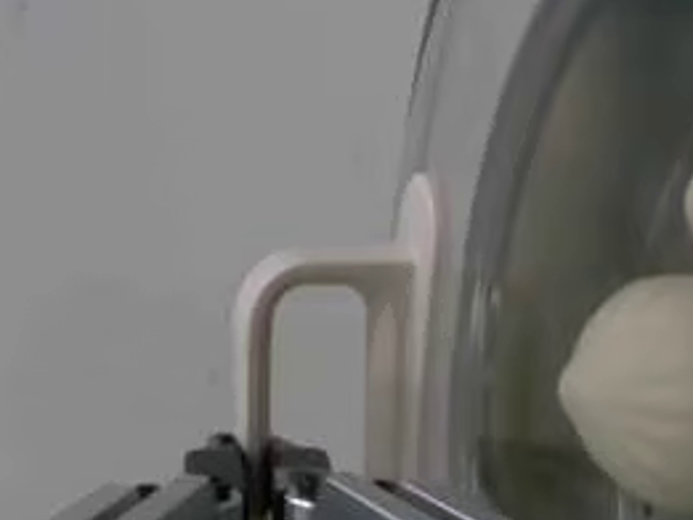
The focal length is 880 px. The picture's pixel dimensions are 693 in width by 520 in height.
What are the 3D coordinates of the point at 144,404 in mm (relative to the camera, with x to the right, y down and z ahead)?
(-132, 94, 557)

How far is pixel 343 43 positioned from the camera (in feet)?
1.800

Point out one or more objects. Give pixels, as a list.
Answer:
- glass (519, 155)

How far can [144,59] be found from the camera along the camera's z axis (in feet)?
1.741

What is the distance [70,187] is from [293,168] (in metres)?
0.142

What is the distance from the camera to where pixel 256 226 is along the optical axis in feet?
1.820

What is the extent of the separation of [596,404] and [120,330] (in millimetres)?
334

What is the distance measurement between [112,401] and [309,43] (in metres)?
0.261

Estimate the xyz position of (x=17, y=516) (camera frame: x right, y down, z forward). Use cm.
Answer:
(-21.8, 17.0, 55.1)

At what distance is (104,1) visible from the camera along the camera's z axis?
1.714 ft

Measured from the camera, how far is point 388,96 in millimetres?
557

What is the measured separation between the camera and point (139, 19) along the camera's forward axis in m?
0.527

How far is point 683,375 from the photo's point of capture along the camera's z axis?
0.290 m

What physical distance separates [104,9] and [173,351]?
8.68 inches

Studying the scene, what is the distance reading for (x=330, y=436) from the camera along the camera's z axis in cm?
57.8
